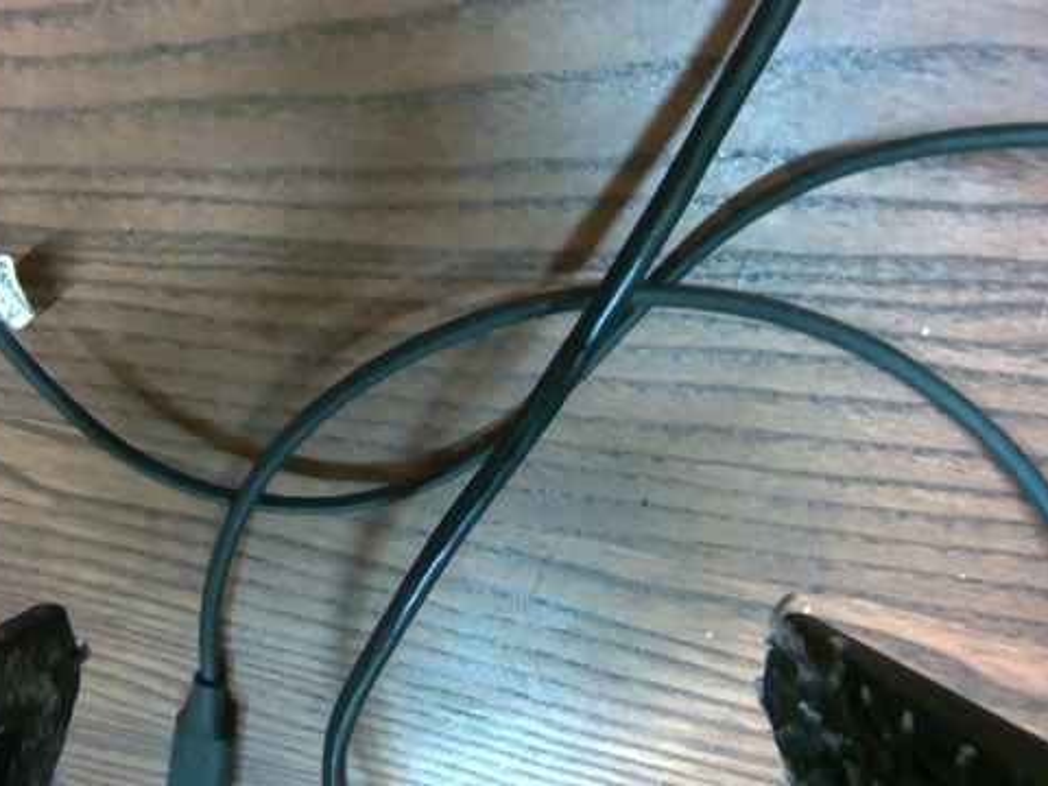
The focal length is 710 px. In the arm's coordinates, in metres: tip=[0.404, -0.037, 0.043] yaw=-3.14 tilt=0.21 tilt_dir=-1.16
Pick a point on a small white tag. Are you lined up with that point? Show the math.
Small white tag: at (3, 295)
Going straight down, the gripper lands at: (440, 502)
Offset right in the picture ≈ -0.079 m
Offset up in the picture ≈ 0.041 m
Picture right, in the arm's axes = (cos(yaw), sin(yaw)) = (cos(-3.14), sin(-3.14)) = (-1.000, -0.002)
Picture up, in the arm's axes = (-sin(yaw), cos(yaw)) = (0.002, -1.000)
Move = offset right * picture right + offset up * picture up = -0.079 * (-1.000, -0.002) + 0.041 * (0.002, -1.000) = (0.079, -0.041) m
Goal = tip + move = (0.404, -0.037) + (0.079, -0.041) = (0.483, -0.078) m
Length of the move = sqrt(0.079^2 + (-0.041)^2) = 0.089 m
Lined up (within 0.02 m)? 0.089 >= 0.02, so no
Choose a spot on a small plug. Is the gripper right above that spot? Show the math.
Small plug: at (201, 741)
Going straight down, the gripper lands at: (440, 502)
Offset right in the picture ≈ -0.052 m
Offset up in the picture ≈ -0.058 m
Picture right, in the arm's axes = (cos(yaw), sin(yaw)) = (cos(-3.14), sin(-3.14)) = (-1.000, -0.002)
Picture up, in the arm's axes = (-sin(yaw), cos(yaw)) = (0.002, -1.000)
Move = offset right * picture right + offset up * picture up = -0.052 * (-1.000, -0.002) + (-0.058) * (0.002, -1.000) = (0.052, 0.058) m
Goal = tip + move = (0.404, -0.037) + (0.052, 0.058) = (0.456, 0.021) m
Length of the move = sqrt(0.052^2 + 0.058^2) = 0.078 m
Lined up (within 0.02 m)? 0.078 >= 0.02, so no
